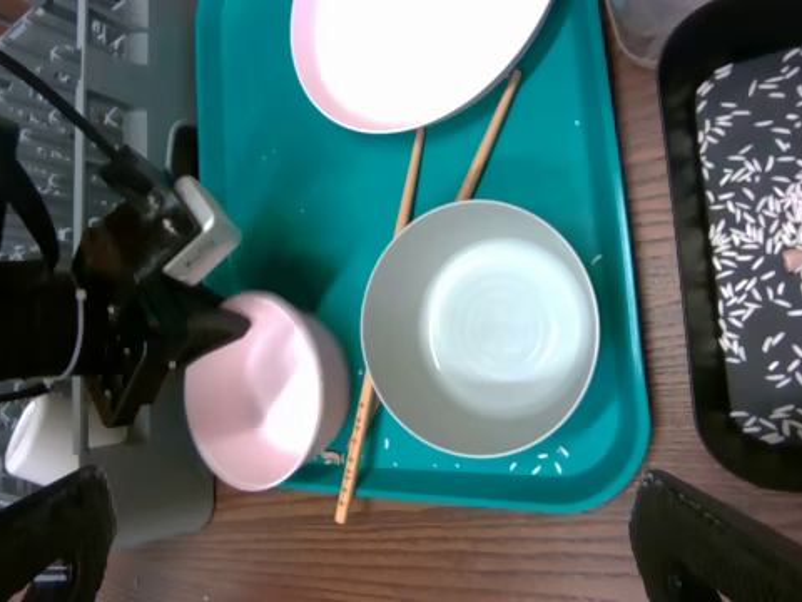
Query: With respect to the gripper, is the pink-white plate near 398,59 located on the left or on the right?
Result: right
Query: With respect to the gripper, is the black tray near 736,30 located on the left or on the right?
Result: right
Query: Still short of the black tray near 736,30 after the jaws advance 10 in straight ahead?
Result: no
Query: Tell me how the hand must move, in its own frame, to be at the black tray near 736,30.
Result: right by 148 mm; up by 79 mm; forward by 174 mm
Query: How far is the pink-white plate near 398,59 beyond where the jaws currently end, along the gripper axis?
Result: 297 mm
